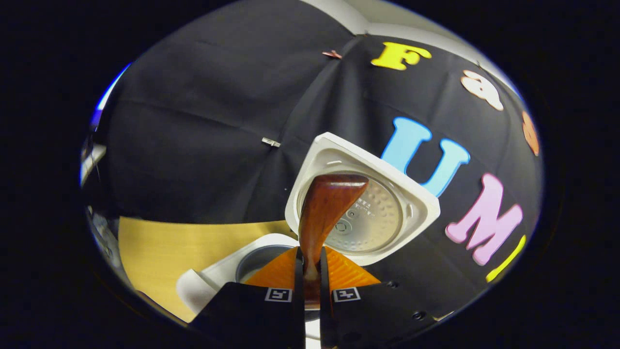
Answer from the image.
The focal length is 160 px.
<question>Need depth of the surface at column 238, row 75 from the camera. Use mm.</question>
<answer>568</answer>
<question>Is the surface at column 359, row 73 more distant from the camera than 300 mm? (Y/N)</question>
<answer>Y</answer>
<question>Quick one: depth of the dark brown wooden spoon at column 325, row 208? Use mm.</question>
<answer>91</answer>
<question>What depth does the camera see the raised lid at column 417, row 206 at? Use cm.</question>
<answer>17.5</answer>
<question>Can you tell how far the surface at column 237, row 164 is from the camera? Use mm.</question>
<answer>851</answer>
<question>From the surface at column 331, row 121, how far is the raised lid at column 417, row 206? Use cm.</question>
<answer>62.0</answer>
